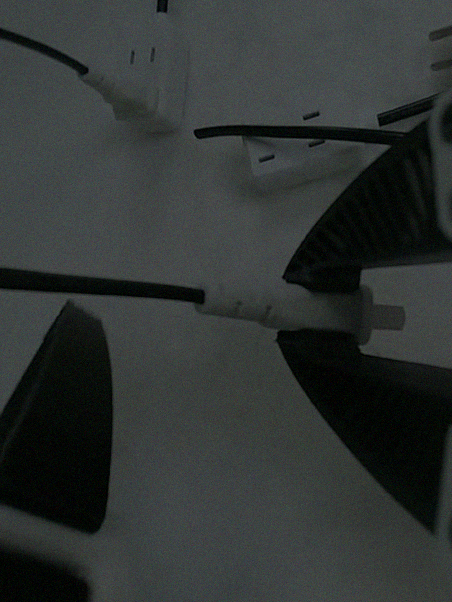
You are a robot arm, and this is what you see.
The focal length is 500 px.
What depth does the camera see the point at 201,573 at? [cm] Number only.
25.3
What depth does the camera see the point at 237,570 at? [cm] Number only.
24.3
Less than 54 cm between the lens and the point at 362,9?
Yes
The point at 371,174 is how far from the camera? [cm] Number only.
9.8
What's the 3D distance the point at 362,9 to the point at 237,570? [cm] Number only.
26.5
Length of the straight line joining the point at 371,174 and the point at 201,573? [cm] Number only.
22.7
